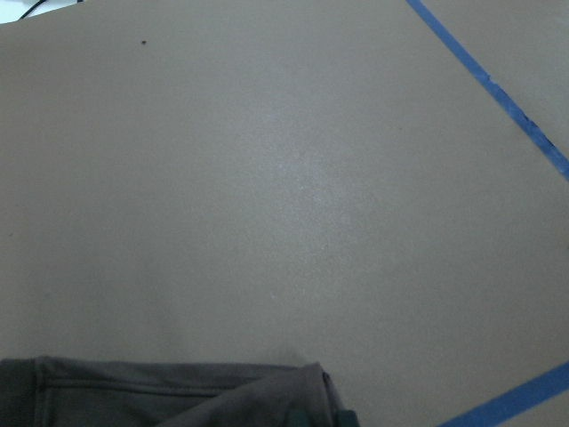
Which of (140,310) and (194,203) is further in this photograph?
(194,203)

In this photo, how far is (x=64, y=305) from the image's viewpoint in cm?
22.5

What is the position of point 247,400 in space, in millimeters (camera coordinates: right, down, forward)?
(-17, 85, 185)

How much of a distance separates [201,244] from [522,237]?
0.603ft

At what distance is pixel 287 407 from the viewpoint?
0.182 meters

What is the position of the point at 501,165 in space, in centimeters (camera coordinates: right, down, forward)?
(13.6, -3.0, 25.9)

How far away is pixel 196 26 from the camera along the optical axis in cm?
33.8

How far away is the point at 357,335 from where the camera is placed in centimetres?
21.1

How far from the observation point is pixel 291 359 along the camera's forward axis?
206mm

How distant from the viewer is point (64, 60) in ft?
1.063

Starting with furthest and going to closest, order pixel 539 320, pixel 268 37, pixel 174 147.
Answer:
1. pixel 268 37
2. pixel 174 147
3. pixel 539 320

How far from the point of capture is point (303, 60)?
1.027ft

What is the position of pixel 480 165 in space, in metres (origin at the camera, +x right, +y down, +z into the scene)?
(0.123, -0.029, 0.259)

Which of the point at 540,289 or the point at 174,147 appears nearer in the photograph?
the point at 540,289

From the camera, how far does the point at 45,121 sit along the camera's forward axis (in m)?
0.292

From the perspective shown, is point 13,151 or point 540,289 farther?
point 13,151

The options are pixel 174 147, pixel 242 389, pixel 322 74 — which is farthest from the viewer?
pixel 322 74

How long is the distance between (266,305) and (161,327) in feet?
0.185

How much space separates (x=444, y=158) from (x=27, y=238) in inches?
10.31

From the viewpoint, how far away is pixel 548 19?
0.325 meters

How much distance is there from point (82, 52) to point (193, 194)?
0.565 feet

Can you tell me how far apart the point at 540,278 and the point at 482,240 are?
0.115 feet

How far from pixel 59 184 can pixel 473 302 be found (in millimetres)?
258
